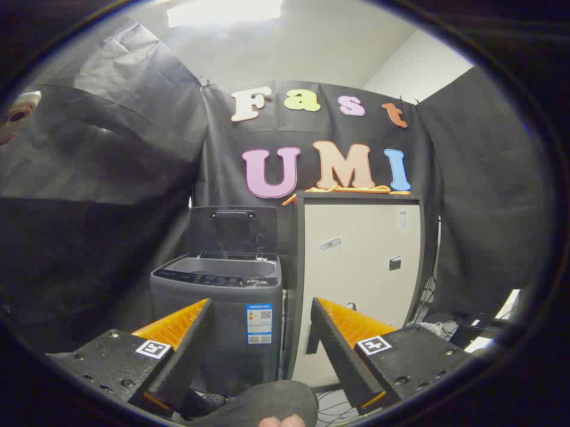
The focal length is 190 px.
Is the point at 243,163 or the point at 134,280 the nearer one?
the point at 134,280

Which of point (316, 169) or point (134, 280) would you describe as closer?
point (134, 280)

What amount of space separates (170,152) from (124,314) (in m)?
0.780

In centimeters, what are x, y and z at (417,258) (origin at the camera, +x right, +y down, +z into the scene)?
(39.7, 14.4, 46.3)

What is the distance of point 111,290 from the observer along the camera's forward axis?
1.326ft

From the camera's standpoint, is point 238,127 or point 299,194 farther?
point 238,127

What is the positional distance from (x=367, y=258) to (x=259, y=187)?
0.737 meters

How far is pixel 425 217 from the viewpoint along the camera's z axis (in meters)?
1.017

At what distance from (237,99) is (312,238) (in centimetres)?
113.2

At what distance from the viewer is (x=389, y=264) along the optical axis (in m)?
0.456

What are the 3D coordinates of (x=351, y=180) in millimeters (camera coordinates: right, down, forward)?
(374, -211, 1028)

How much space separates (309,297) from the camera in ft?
1.446

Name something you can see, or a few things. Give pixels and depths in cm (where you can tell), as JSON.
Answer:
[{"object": "grey sleeve", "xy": [262, 402]}, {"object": "tall pale cabinet", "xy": [363, 267], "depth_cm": 45.2}, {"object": "grey washing machine", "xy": [217, 314]}, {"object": "flat orange cloth", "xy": [356, 190], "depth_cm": 46.1}, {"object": "sticker", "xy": [260, 323], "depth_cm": 42.4}]

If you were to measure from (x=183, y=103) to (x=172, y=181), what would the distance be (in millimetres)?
517

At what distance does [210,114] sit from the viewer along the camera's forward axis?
3.256 feet

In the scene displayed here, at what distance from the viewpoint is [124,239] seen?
19.14 inches

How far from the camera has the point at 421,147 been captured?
1055mm

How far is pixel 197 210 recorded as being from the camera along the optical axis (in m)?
0.737
